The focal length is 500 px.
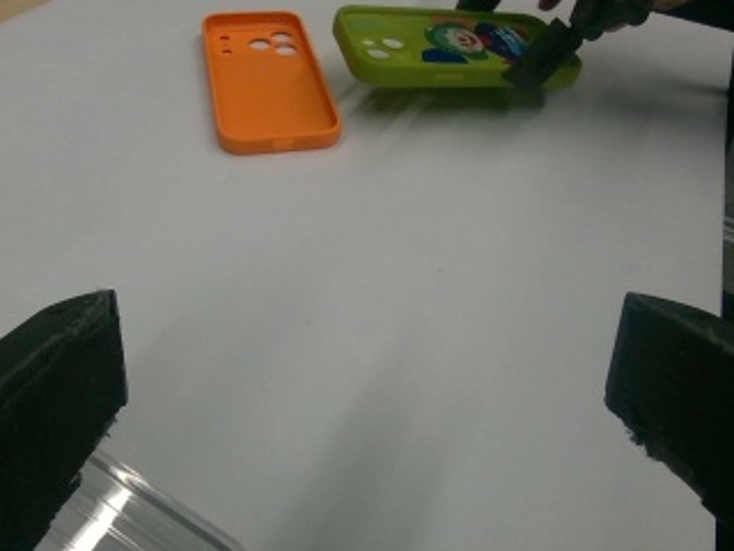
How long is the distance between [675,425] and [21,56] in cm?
40.9

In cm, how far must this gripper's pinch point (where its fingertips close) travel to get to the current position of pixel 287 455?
9.8

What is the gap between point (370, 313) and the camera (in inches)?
9.12

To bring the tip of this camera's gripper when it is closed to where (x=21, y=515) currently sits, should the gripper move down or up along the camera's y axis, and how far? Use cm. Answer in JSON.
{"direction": "down", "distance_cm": 2.1}

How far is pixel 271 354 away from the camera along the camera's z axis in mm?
211

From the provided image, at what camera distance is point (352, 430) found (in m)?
0.196

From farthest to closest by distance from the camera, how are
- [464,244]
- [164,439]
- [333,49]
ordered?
[333,49] > [464,244] > [164,439]

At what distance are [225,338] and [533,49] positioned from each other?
0.236 metres

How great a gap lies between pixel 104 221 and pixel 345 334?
136mm

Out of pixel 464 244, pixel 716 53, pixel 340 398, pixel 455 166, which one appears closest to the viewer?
pixel 340 398

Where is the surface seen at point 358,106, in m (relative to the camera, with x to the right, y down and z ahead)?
(-0.006, -0.112, 0.331)

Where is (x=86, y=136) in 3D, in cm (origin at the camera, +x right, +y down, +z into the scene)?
(-16.6, -8.2, 27.8)

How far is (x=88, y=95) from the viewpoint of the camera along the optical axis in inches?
11.91

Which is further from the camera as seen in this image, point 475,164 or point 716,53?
point 716,53

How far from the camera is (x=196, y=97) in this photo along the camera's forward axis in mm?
315

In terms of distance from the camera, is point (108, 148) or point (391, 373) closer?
point (391, 373)

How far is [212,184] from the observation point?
0.879 feet

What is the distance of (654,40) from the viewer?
0.451 meters

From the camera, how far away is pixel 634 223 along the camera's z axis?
29.8 cm

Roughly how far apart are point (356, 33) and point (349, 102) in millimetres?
45

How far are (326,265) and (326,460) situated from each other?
0.095m

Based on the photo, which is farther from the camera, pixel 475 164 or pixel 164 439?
pixel 475 164

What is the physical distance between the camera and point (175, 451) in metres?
0.180

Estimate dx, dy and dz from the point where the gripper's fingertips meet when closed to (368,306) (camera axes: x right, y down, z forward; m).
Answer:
(0.001, 0.007, 0.120)

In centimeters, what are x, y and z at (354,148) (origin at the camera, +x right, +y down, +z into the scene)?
(-0.8, -7.8, 30.5)

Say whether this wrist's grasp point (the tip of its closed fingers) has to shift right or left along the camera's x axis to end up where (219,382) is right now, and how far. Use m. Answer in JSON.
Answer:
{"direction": "left", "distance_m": 0.060}

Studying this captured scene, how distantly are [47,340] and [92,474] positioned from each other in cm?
13.4
